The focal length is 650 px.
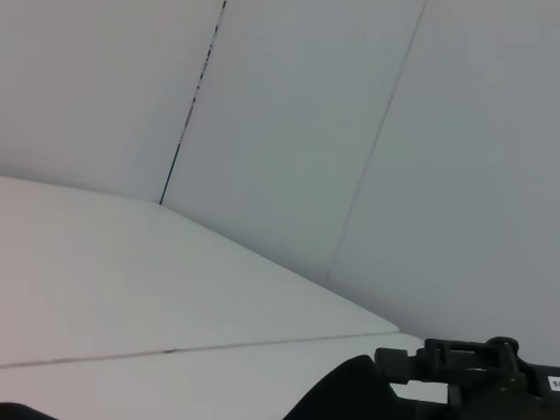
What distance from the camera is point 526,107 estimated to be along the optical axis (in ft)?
2.93

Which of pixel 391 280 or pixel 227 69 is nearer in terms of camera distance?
pixel 391 280

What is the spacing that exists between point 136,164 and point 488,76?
61.2 centimetres

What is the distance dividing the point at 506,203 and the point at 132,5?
0.66 m

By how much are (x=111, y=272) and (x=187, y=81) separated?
1.820 feet

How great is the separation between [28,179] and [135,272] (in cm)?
39.0

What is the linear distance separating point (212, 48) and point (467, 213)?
1.855 feet

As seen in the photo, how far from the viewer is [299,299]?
0.89 metres

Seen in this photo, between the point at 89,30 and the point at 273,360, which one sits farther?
the point at 89,30

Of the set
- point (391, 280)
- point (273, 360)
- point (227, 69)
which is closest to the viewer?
point (273, 360)

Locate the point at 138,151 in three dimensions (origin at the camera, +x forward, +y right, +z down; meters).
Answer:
(1.164, -0.250, -0.103)

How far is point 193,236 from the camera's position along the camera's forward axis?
3.481ft

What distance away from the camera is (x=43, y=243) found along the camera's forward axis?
0.74m

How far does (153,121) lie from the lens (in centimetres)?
116.5

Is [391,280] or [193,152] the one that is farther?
[193,152]

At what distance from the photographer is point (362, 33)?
1.04m

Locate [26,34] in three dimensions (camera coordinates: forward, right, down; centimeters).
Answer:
(96.9, -36.9, -25.5)

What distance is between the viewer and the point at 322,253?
1043 millimetres

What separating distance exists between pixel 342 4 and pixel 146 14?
322 mm

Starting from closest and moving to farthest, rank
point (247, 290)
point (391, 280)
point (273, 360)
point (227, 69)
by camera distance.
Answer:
point (273, 360)
point (247, 290)
point (391, 280)
point (227, 69)

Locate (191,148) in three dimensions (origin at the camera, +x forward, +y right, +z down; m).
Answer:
(1.206, -0.164, -0.114)

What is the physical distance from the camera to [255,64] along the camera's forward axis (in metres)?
1.14

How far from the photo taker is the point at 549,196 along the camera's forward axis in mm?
863
